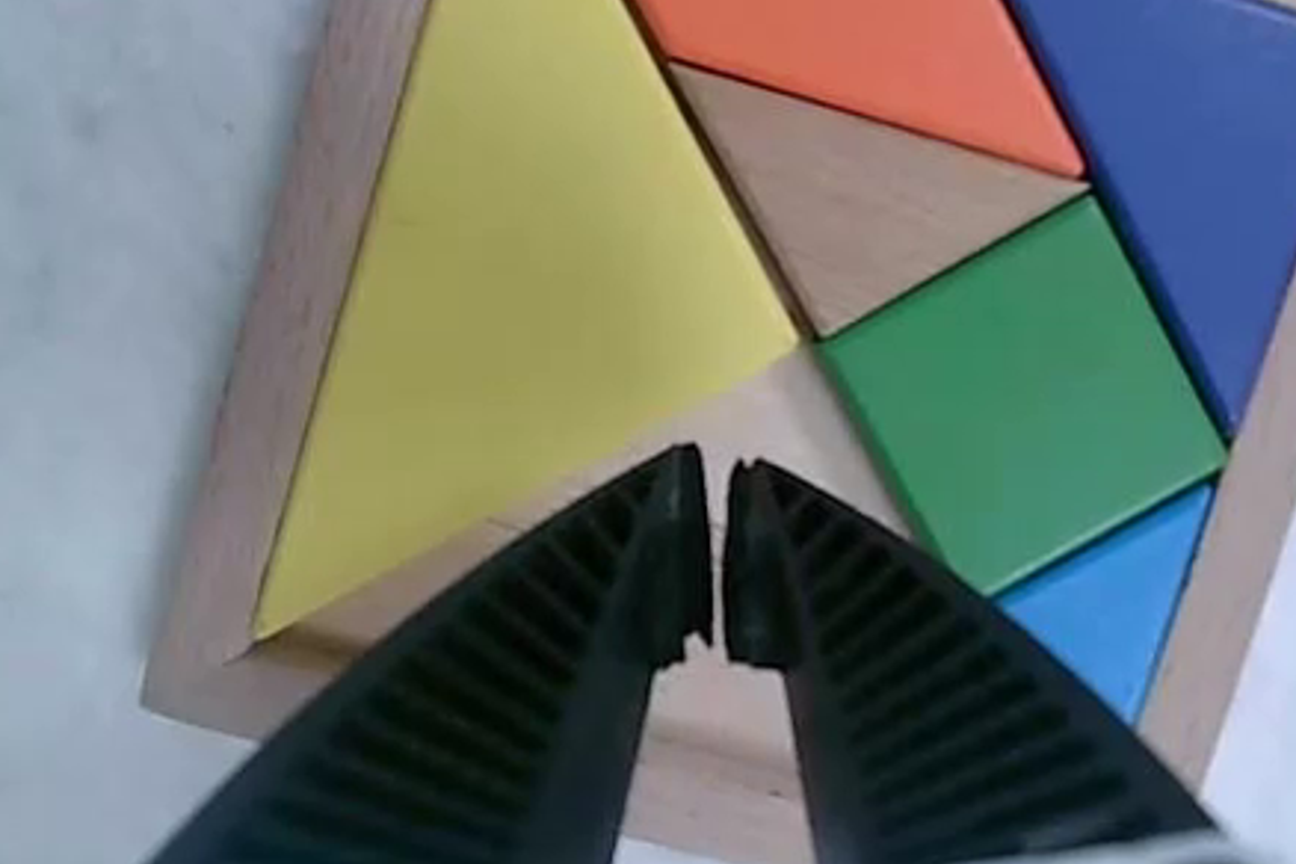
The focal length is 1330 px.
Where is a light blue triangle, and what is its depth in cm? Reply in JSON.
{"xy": [1119, 605], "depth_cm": 15.7}
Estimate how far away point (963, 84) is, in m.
0.15
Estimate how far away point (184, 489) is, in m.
0.16
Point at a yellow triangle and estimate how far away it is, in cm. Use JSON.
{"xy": [516, 264], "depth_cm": 15.4}
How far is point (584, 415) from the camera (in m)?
0.16
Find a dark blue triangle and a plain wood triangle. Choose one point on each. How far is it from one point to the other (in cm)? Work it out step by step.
Dark blue triangle: pixel (1185, 146), depth ~ 15.5 cm
Plain wood triangle: pixel (856, 217), depth ~ 15.3 cm
Difference in the image plane ~ 3.9 cm
Depth difference = 15.5 - 15.3 = 0.2 cm
Total distance = sqrt(difference in the image plane**2 + depth difference**2) = sqrt(3.9**2 + 0.2**2) = 3.9 cm
